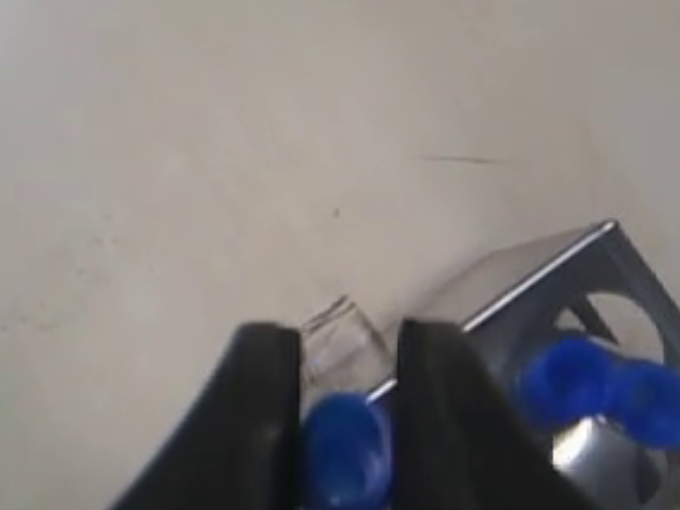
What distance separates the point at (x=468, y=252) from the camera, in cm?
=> 29.6 cm from the camera.
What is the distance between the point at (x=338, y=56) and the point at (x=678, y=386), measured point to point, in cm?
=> roughly 14.6 cm
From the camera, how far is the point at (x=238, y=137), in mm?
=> About 290 mm.
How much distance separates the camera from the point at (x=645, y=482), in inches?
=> 8.3 in, roughly.
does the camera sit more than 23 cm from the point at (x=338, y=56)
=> Yes
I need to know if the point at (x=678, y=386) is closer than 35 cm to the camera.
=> Yes
